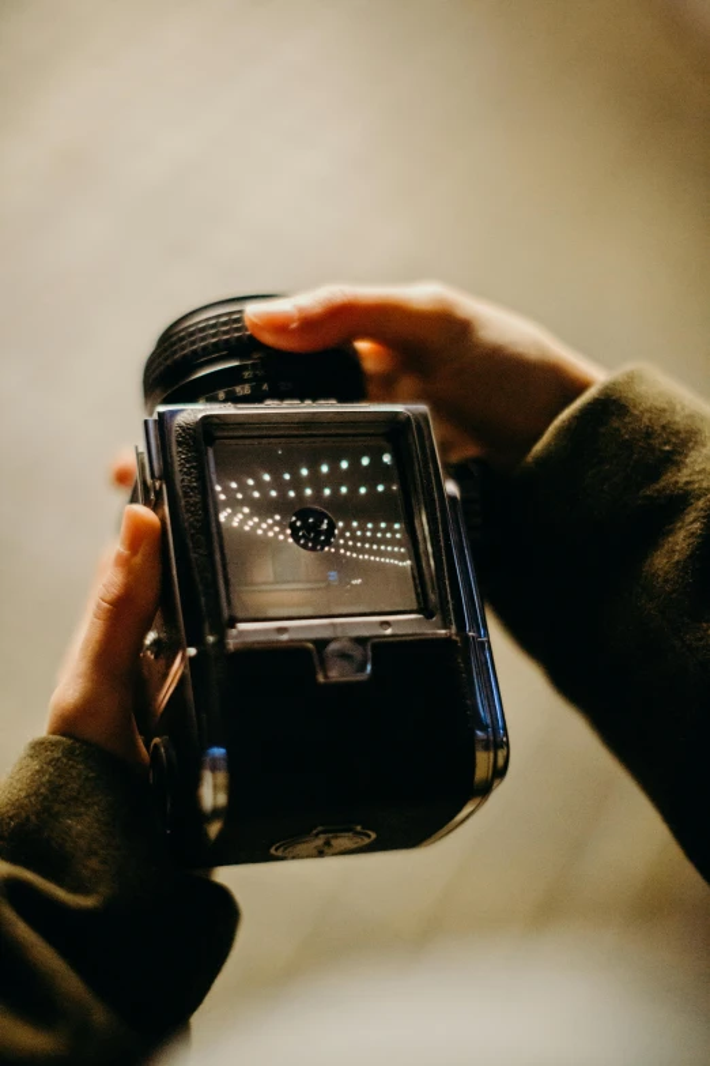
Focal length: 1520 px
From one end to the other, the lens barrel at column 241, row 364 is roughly 0.072 m.
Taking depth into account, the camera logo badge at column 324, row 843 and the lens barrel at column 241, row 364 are 0.160 m apart.
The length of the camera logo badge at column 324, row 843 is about 0.033 m.
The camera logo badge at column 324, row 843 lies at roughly 0.471 m from the camera.
